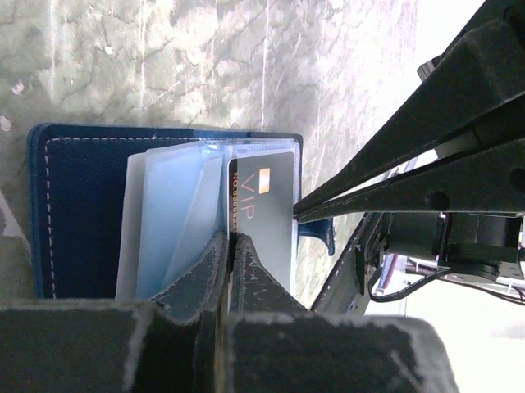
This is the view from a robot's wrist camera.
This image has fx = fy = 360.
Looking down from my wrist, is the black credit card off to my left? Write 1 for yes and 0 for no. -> 0
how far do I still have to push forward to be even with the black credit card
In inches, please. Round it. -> It's 1 inch.
